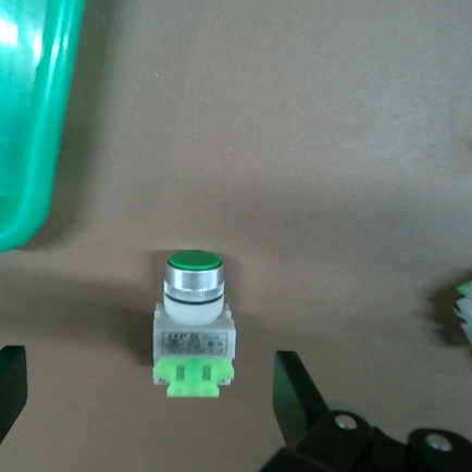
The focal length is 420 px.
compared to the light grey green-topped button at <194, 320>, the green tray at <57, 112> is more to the left in this shot.
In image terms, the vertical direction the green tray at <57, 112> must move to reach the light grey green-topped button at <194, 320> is down.
